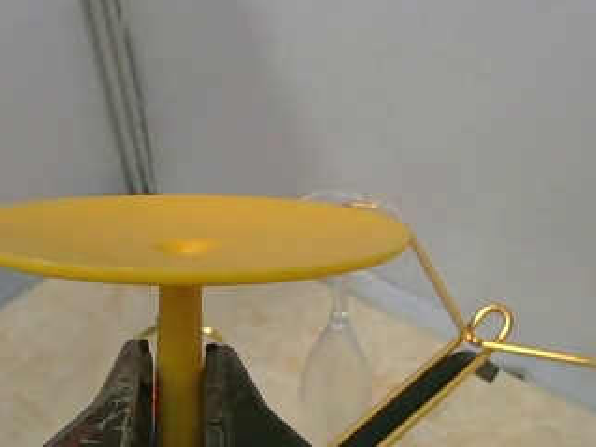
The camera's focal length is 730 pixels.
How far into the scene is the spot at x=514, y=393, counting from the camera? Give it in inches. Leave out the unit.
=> 27.8
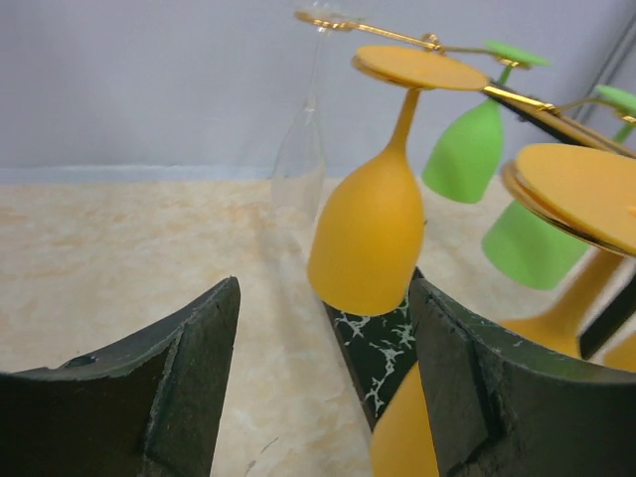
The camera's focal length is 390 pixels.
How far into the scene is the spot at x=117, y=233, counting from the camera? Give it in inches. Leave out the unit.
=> 19.3
